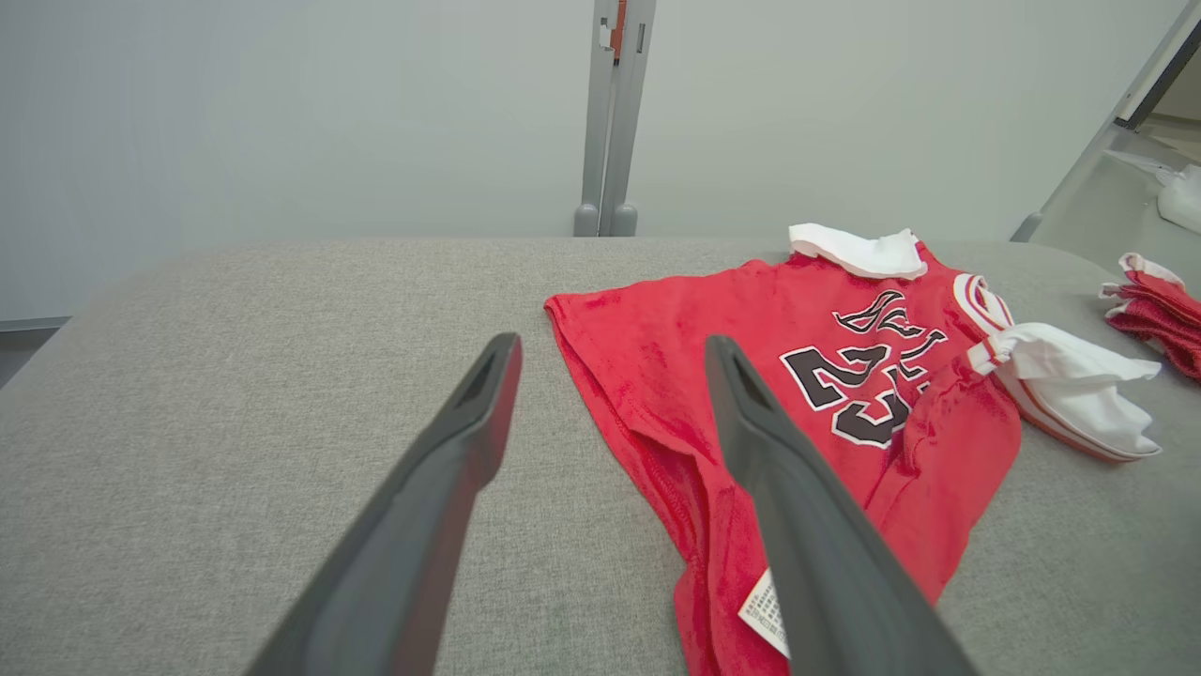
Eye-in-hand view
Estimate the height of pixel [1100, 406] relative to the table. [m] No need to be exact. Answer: About 0.04 m
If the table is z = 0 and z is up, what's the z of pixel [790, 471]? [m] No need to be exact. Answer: About 0.17 m
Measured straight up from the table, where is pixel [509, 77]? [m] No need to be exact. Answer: About 0.05 m
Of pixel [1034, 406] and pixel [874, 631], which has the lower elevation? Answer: Pixel [1034, 406]
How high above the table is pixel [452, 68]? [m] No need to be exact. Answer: About 0.06 m
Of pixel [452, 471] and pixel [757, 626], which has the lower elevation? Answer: Pixel [757, 626]
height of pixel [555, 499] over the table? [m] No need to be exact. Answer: About 0.00 m
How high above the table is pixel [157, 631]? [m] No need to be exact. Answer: About 0.00 m
